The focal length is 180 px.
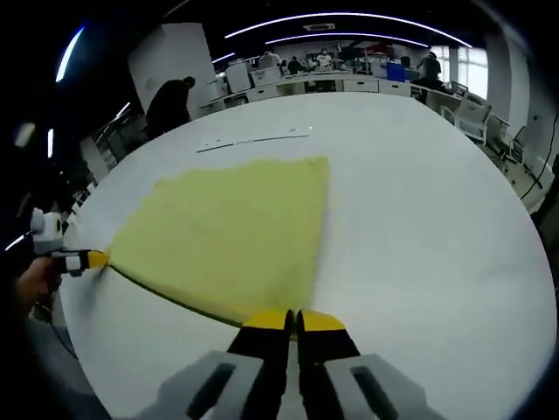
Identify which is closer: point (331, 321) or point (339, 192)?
point (331, 321)

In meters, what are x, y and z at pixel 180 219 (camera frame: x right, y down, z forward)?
(-0.144, -0.005, 0.214)

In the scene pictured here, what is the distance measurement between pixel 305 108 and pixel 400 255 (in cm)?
54.7

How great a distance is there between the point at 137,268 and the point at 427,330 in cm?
30.5

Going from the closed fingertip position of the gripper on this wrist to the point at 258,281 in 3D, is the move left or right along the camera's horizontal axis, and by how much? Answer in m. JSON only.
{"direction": "left", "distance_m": 0.036}

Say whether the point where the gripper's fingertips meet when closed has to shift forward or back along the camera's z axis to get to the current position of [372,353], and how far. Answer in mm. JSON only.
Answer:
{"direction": "back", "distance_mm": 36}

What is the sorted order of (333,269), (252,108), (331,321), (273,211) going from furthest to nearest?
(252,108)
(273,211)
(333,269)
(331,321)

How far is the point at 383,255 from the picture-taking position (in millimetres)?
141

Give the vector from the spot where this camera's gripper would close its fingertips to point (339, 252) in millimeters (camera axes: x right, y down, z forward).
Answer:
(32, -30, 25)

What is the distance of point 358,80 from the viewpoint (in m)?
1.468

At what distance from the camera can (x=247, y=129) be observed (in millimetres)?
454

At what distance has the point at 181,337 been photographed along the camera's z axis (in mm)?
116

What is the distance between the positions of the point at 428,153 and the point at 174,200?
17.21 inches

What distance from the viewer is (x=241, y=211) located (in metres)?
0.197

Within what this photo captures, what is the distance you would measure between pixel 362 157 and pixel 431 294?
211 mm

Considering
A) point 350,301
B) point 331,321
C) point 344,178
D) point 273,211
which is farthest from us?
point 344,178

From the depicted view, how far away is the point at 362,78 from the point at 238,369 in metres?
2.415

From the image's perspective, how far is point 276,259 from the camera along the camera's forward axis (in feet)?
0.485

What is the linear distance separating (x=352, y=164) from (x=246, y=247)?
0.596ft

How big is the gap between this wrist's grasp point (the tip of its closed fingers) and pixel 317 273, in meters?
0.024

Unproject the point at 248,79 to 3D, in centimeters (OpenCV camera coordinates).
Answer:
(-50.0, -175.8, 171.0)

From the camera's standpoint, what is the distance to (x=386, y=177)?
0.211m

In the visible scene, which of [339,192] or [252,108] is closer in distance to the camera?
[339,192]

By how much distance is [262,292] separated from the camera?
0.428 ft

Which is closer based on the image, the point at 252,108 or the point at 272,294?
the point at 272,294

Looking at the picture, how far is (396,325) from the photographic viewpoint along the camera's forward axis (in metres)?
0.100

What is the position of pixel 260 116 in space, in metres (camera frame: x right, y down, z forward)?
(-0.094, -0.349, 0.530)
